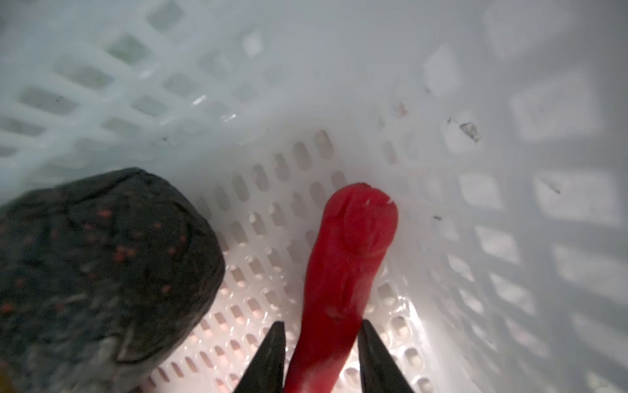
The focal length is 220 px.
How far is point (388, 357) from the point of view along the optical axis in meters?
0.072

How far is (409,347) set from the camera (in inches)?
4.08

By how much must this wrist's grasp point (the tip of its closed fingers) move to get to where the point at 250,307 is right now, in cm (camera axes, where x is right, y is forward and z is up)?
(-3.3, 1.5, 0.3)

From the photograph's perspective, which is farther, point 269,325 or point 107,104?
point 269,325

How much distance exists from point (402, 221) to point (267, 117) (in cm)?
6.5

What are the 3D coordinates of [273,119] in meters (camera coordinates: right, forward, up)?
(-0.017, 0.083, 0.030)

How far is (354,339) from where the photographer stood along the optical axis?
0.296 ft

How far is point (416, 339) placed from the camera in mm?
102

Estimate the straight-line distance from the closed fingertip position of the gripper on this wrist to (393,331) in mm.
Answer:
36

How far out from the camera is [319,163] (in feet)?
0.285

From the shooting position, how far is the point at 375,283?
9.7 cm

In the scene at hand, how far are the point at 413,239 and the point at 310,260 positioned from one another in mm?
43

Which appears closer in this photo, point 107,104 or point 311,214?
point 107,104

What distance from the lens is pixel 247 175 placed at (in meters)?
0.092

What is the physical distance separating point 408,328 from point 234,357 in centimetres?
9.1

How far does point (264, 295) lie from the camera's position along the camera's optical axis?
10.6 cm

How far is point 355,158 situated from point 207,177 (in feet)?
0.204

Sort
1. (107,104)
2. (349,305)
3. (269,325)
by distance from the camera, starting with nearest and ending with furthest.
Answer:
(107,104), (349,305), (269,325)

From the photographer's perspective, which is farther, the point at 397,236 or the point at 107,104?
the point at 397,236

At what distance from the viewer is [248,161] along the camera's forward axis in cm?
9.0

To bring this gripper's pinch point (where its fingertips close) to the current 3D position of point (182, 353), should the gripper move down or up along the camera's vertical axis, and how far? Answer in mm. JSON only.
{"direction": "down", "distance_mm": 26}

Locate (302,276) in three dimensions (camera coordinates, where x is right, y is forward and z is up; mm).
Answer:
(-8, 101, -30)

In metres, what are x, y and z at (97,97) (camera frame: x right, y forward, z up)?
(-0.060, 0.060, 0.027)

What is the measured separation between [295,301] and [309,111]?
0.079 m

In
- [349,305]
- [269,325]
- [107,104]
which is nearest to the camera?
[107,104]

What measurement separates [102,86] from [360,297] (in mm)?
100

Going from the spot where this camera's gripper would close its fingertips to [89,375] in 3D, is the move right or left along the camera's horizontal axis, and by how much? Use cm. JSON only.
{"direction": "left", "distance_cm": 5.5}
